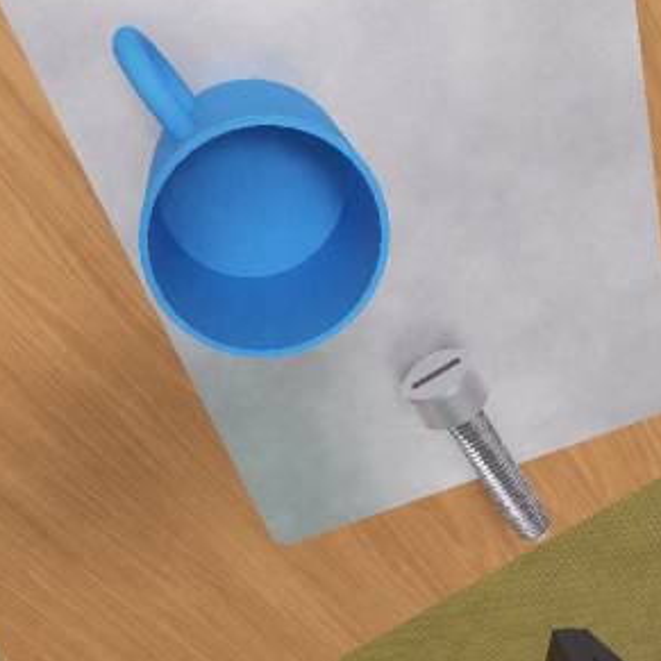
What depth would a depth sensor at the camera report for the bolt near (455, 403)? Give it in centimeters.
The camera is separated from the bolt near (455, 403) by 35.1 centimetres.
What depth would a depth sensor at the camera report for the mug near (253, 212)? Give it in centimeters.
The camera is separated from the mug near (253, 212) by 33.2 centimetres.
What depth would a depth sensor at the camera report for the surface at (394, 46)? Give it in centimeters.
The camera is separated from the surface at (394, 46) by 31.7 centimetres.
